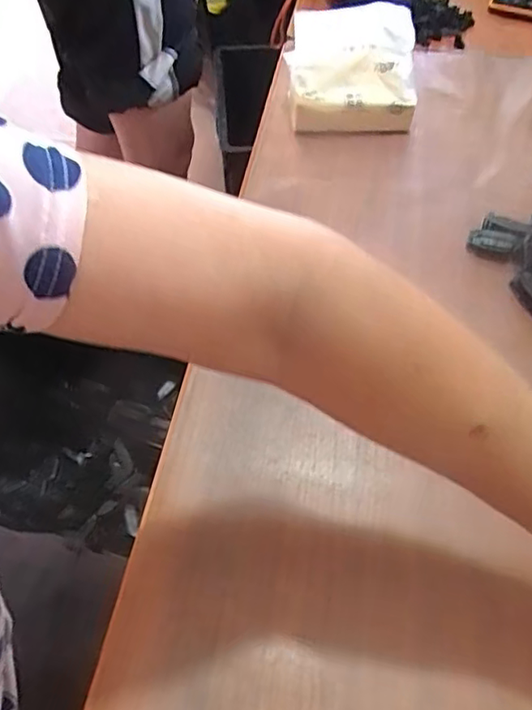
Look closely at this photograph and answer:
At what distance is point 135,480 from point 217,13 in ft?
4.218

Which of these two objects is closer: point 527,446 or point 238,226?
point 238,226

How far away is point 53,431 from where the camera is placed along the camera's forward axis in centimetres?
109.1

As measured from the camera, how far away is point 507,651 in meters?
0.345

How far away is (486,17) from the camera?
867mm

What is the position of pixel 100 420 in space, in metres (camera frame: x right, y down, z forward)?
(-0.283, 0.114, 1.049)

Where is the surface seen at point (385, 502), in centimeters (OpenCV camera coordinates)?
(8.3, 10.1, 40.4)

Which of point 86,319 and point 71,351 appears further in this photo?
point 71,351

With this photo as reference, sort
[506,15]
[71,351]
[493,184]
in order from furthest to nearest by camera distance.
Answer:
[71,351]
[506,15]
[493,184]

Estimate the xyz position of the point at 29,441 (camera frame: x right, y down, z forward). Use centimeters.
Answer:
(-41.4, 15.3, 107.4)

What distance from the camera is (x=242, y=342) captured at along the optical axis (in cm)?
25.4

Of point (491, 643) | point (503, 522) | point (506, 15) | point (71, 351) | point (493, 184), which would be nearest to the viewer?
point (491, 643)

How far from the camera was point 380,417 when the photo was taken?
26.7 cm

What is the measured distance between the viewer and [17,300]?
211mm

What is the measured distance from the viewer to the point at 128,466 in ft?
3.229

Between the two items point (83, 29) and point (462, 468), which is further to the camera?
point (83, 29)

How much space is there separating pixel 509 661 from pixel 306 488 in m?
0.158

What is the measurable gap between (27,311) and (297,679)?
0.840 ft

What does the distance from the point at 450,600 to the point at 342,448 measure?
0.383 ft

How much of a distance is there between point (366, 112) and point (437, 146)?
3.73 inches

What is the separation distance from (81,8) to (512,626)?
82.6cm

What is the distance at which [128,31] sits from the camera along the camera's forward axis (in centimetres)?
76.0

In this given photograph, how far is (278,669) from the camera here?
0.343 meters
